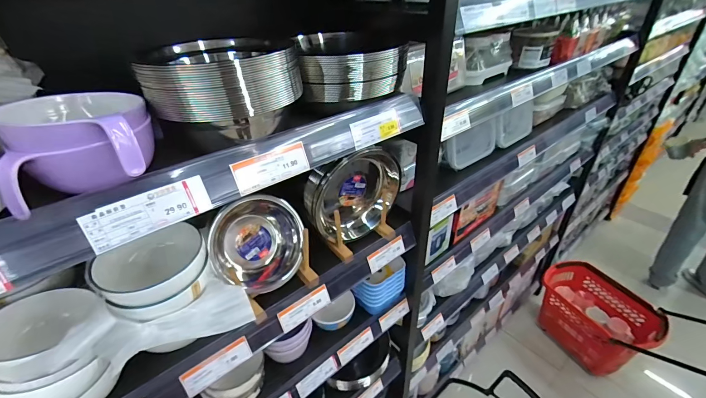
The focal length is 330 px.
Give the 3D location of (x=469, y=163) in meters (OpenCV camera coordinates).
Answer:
(0.304, -0.091, 0.848)

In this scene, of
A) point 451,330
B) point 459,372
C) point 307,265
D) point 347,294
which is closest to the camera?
point 307,265

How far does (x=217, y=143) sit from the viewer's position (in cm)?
38.2

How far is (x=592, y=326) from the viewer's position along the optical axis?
1506 millimetres

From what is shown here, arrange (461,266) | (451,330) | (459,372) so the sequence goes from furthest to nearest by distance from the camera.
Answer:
(459,372) > (451,330) > (461,266)

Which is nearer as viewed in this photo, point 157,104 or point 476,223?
point 157,104

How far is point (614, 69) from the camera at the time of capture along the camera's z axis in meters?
1.253

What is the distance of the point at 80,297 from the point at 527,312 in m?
2.011

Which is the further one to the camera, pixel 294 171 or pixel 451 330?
pixel 451 330

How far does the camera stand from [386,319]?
0.798 meters

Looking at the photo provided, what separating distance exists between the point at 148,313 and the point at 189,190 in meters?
0.179

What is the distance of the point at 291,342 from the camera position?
0.658m

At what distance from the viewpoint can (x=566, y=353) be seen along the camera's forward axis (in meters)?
1.727

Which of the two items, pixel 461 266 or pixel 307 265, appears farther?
pixel 461 266

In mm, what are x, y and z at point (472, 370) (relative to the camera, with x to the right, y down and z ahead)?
(586, 838, 1599)

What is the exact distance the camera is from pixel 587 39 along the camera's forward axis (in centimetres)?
92.4

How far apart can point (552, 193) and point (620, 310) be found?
0.824m

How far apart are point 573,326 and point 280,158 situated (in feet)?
5.993

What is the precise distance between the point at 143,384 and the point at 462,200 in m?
0.714

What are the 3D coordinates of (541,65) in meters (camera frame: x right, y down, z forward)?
(0.498, -0.352, 0.859)

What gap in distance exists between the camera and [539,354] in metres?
1.712

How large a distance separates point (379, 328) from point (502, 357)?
125.7cm

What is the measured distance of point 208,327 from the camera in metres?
0.424
